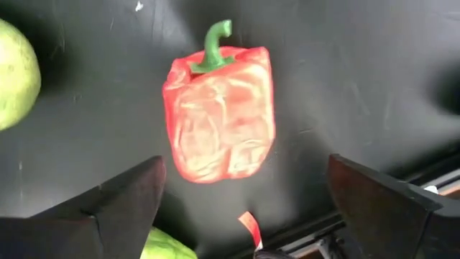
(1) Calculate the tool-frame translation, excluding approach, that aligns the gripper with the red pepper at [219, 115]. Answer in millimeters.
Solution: left by 15 mm, then up by 20 mm
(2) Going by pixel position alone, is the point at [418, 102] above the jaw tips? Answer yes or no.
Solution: yes
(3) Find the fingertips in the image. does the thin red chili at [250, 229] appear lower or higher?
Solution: lower
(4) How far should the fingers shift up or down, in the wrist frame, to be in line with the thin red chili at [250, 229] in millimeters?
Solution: down by 121 mm
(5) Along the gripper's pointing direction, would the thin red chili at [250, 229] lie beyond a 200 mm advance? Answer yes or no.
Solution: no
